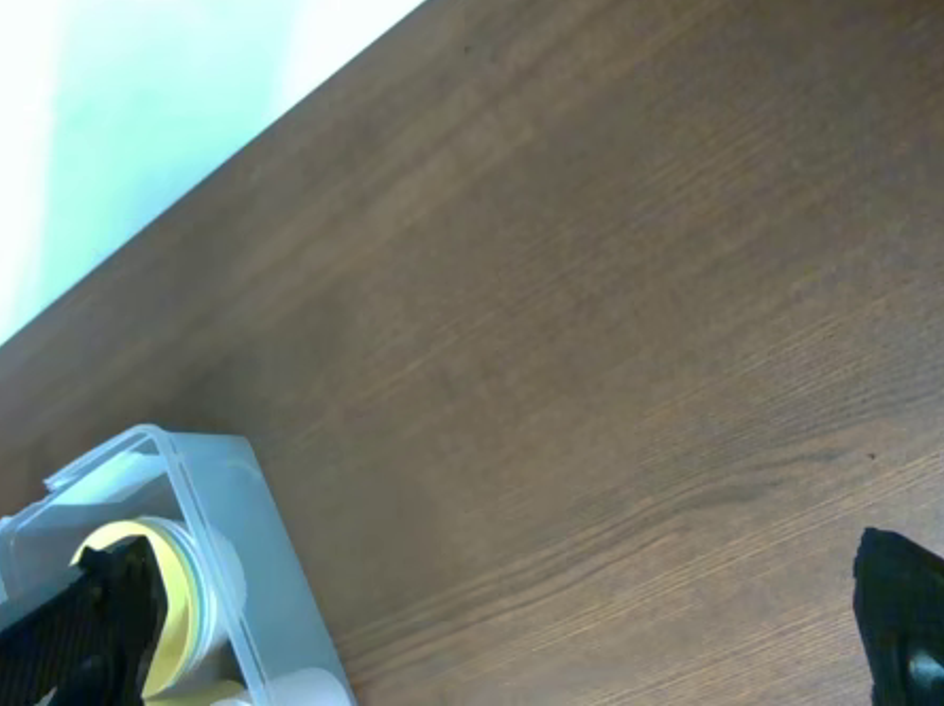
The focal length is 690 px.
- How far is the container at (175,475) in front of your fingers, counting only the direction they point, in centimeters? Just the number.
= 28.6
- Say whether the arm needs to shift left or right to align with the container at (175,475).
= left
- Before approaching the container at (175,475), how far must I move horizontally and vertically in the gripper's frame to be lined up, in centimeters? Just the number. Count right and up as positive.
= (-20.6, -20.2)
